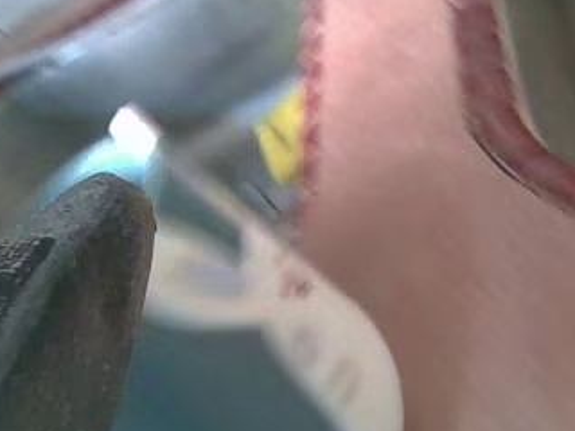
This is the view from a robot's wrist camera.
The z-distance from the camera to the spot at pixel (536, 356) is 0.181 m.
In terms of distance to the camera, between the spot at pixel (283, 379) and the spot at pixel (484, 121) the larger belongs to the spot at pixel (484, 121).
The camera depth at the spot at pixel (198, 17) is 0.513 m.
